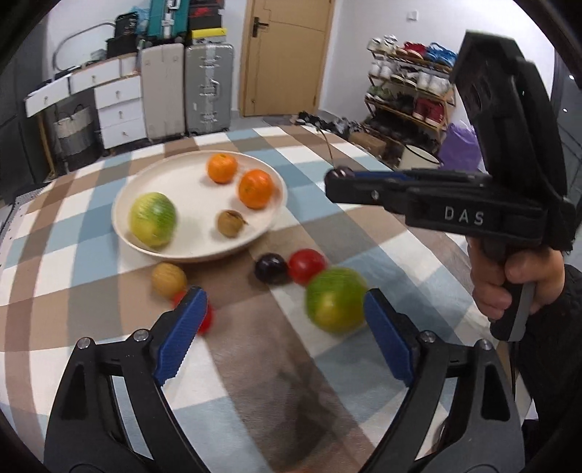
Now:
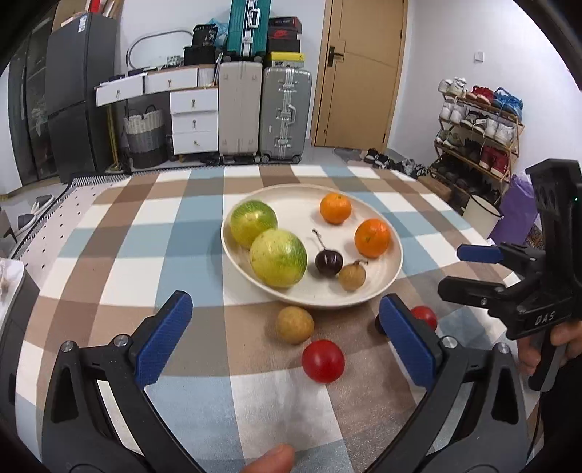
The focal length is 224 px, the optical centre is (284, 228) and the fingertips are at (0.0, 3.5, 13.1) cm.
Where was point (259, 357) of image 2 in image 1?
[142, 315]
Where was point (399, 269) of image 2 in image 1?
[280, 213]
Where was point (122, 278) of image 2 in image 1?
[47, 271]
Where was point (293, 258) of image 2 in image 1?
[150, 214]
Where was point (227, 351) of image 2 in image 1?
[120, 315]
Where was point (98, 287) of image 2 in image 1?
[32, 283]
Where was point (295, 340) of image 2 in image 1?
[169, 294]
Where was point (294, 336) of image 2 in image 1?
[164, 291]
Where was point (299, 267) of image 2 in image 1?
[157, 222]
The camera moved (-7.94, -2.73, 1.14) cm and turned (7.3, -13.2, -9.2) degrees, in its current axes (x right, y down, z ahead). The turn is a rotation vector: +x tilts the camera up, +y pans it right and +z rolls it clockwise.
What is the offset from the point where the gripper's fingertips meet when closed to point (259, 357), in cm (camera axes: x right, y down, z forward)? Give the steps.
Match in image 1: (142, 315)
Lens distortion: too large to triangulate
Depth ≈ 17.0 cm
Right of the camera ≈ -2.2 cm
Down from the camera ≈ 11.1 cm
Offset = (right, down, depth) - fingertips = (-2.2, 11.1, 17.0) - (0.0, 3.5, 13.1) = (-2.2, 7.6, 3.9) cm
Between the fingers? no
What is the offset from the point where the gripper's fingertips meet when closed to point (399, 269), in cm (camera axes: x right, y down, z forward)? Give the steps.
Match in image 1: (280, 213)
Lens distortion: too large to triangulate
Depth ≈ 22.2 cm
Right of the camera ≈ 12.7 cm
Down from the camera ≈ 4.5 cm
Offset = (right, down, depth) - fingertips = (12.7, 4.5, 22.2) - (0.0, 3.5, 13.1) = (12.7, 1.0, 9.1) cm
Between the fingers? no
